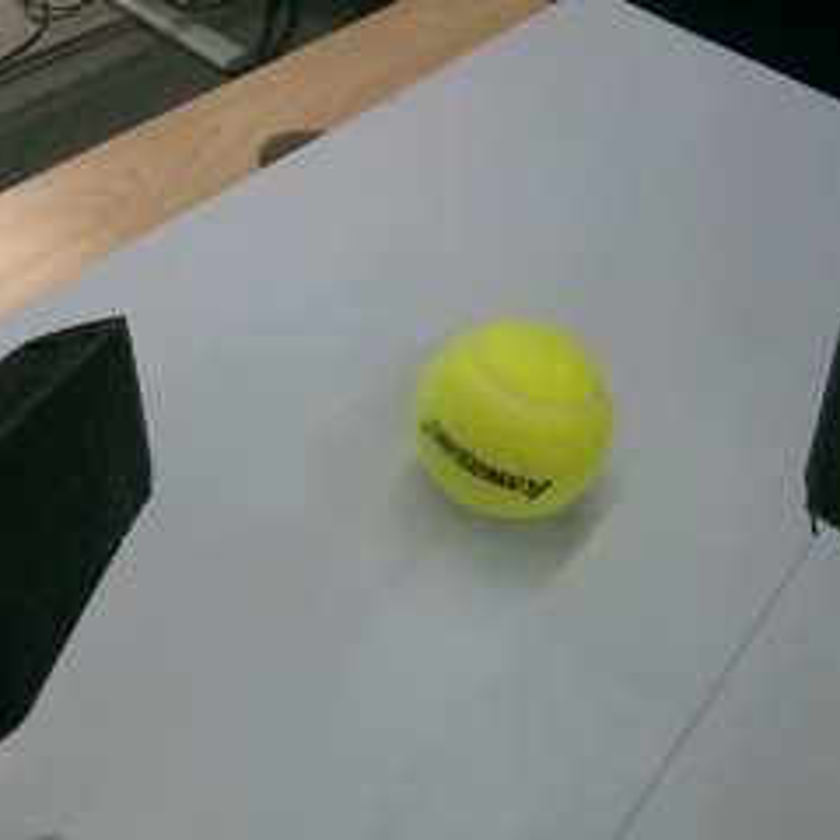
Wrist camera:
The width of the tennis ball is 61 millimetres.
